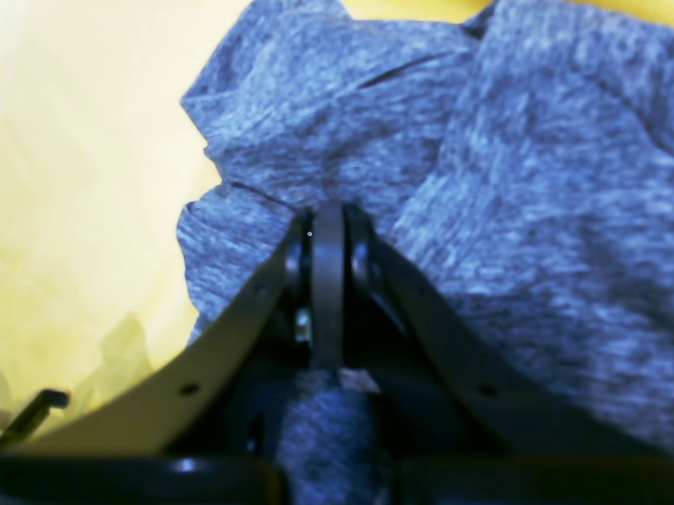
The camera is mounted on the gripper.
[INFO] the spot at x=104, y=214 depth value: 20 cm
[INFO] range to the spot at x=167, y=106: 18 cm
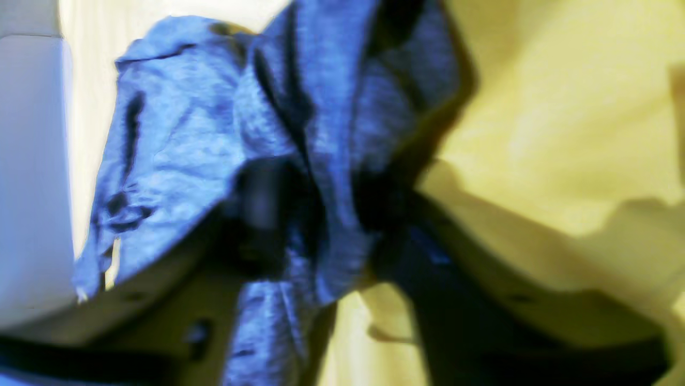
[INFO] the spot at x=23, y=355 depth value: 4 cm
